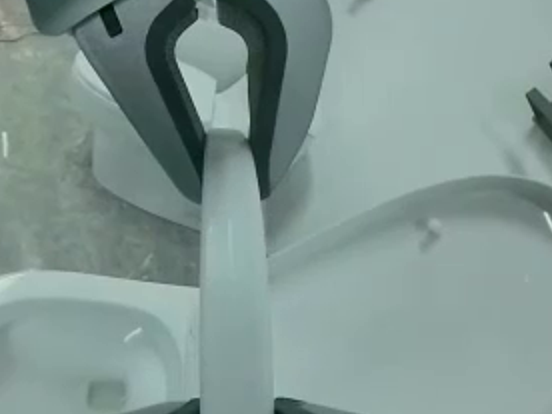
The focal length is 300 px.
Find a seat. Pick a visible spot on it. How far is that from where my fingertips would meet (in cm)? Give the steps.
Where the fingertips would meet: at (226, 386), depth ≈ 10.7 cm
Seat: at (231, 309), depth ≈ 10.3 cm
Forward = object depth - fingertip depth = 10.3 - 10.7 = -0.4 cm
Right of the fingertips ≈ 0.2 cm
Down from the fingertips ≈ -3.1 cm
Total distance = √(forward² + right² + down²) = √((-0.4)² + 0.2² + (-3.1)²) = 3.1 cm
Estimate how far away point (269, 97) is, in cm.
11.9
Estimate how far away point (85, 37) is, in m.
0.091
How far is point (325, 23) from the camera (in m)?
0.101
